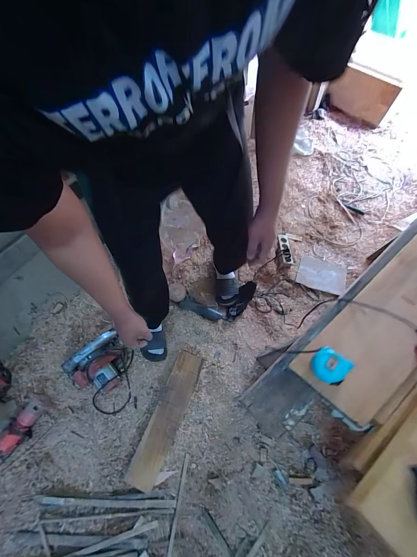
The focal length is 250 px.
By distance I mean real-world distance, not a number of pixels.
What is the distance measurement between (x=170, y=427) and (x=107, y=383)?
32.6 centimetres

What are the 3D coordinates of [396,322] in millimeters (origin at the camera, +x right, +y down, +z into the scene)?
(470, 117, 664)

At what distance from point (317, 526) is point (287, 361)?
85.6 cm

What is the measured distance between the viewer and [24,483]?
917 mm

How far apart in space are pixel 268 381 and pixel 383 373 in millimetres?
278

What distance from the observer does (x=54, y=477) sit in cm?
93.4

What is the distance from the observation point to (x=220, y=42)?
0.244 meters

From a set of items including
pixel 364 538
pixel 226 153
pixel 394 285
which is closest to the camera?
pixel 226 153

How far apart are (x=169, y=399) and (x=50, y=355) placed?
620 millimetres

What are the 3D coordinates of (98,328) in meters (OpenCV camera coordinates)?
(-0.537, 0.248, 1.183)

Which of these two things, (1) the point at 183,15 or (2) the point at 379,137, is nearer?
(1) the point at 183,15

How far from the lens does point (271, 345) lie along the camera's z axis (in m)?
1.205

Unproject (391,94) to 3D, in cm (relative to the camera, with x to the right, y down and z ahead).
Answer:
(113.0, -112.4, 180.4)

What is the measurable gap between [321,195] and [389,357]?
130.6 centimetres

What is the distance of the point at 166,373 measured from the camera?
44.71 inches

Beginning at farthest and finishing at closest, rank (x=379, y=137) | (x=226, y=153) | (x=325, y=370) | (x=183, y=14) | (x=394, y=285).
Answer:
(x=379, y=137), (x=394, y=285), (x=325, y=370), (x=226, y=153), (x=183, y=14)

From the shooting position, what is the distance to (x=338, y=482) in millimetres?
1018

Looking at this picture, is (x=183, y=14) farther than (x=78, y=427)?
No

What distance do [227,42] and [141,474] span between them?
3.930ft

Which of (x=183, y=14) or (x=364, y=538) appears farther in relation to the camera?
(x=364, y=538)

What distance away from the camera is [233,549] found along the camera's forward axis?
893mm

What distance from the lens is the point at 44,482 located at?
3.030ft

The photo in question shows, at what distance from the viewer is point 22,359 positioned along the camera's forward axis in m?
1.140
